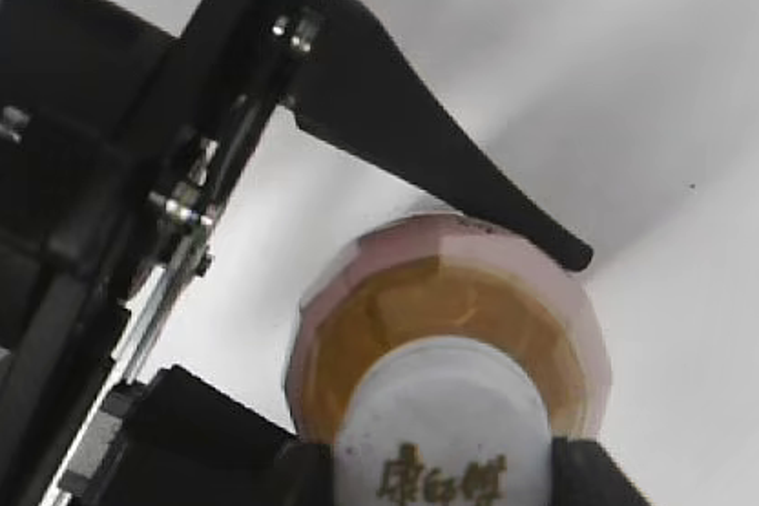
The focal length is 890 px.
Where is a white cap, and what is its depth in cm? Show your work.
Position in the image: (442, 442)
Edges: (334, 462), (550, 462)
Apparent span = 550 - 334 = 216 px
Physical span ~ 2.6 cm
Depth = focal length * physical span / apparent span = 890 * 2.6 / 216 = 10.7 cm
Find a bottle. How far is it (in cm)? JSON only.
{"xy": [451, 351], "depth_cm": 11.0}
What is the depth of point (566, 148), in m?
0.32
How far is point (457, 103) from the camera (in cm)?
32.0
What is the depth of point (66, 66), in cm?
13.8
